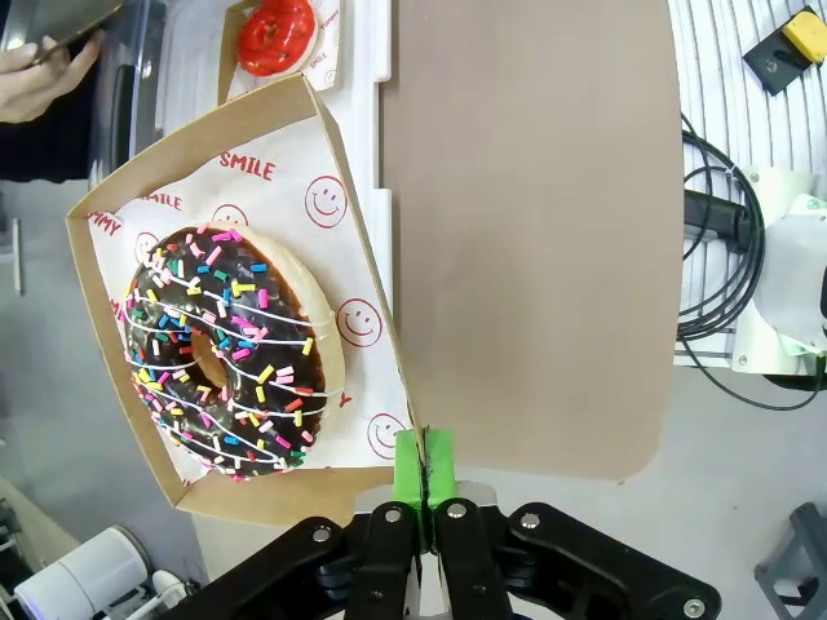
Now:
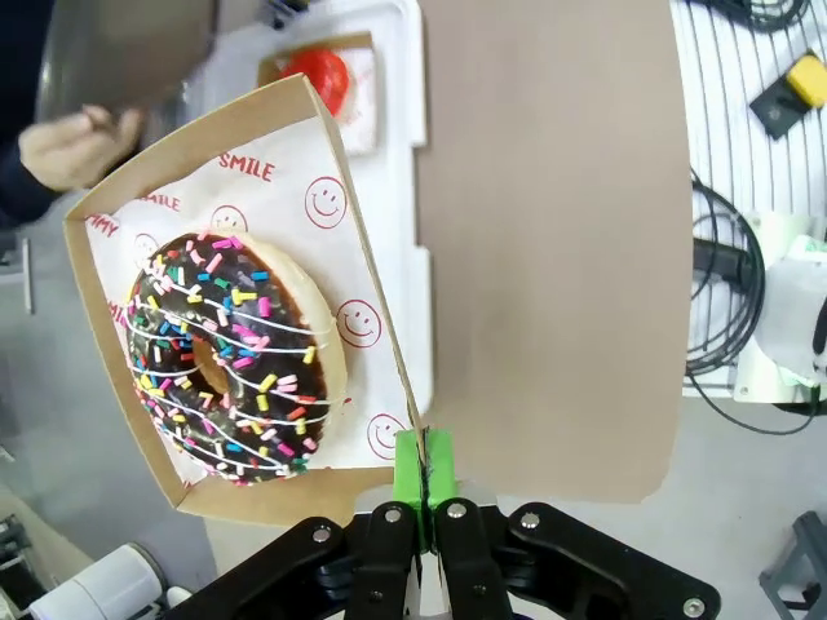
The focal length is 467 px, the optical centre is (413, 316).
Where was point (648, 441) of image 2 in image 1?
[636, 407]
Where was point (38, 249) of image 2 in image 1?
[28, 230]
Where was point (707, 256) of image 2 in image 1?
[701, 210]
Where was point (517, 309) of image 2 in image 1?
[489, 256]
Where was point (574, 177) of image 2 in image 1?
[550, 113]
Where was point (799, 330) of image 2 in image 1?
[803, 291]
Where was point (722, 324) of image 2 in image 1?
[719, 285]
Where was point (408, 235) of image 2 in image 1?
[370, 180]
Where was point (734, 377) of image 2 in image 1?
[732, 345]
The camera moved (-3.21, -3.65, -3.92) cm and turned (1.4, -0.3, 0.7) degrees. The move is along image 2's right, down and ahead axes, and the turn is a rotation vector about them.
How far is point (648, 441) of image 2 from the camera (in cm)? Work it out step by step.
In image 1: (636, 407)
Lens distortion: too large to triangulate
Depth by eye ≈ 41.8 cm
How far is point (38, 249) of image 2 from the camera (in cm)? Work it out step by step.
In image 1: (28, 230)
Lens distortion: too large to triangulate
Depth by eye ≈ 221.9 cm
